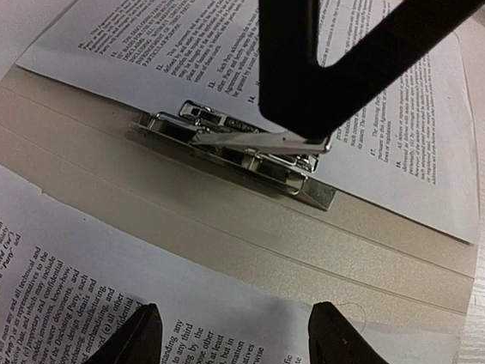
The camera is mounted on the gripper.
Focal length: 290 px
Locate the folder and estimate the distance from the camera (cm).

(227, 227), 12.5 cm

